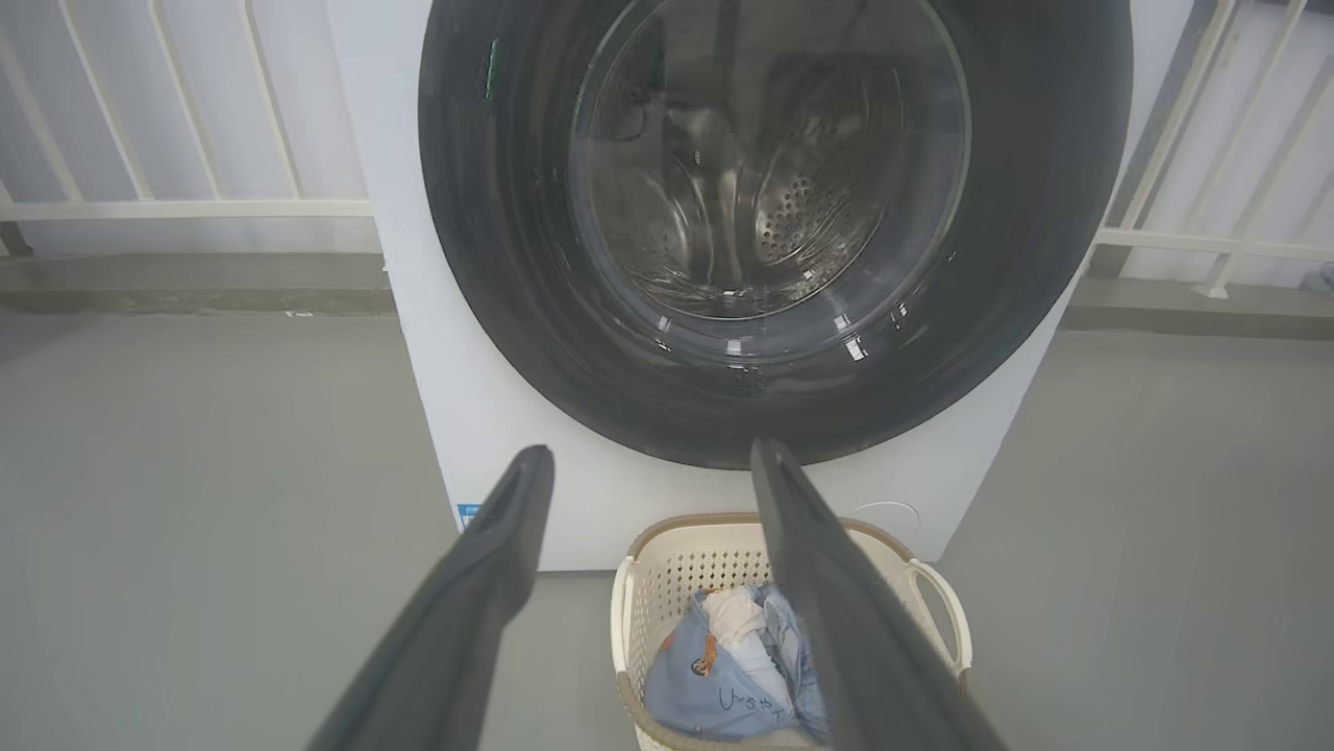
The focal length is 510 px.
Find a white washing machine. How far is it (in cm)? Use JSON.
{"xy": [738, 204], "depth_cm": 44.2}
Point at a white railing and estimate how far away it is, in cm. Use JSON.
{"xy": [146, 207], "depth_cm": 115.2}
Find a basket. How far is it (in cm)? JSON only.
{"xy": [696, 551], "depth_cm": 56.0}
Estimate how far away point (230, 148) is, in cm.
113.0
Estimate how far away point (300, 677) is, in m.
0.525
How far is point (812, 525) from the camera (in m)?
0.083
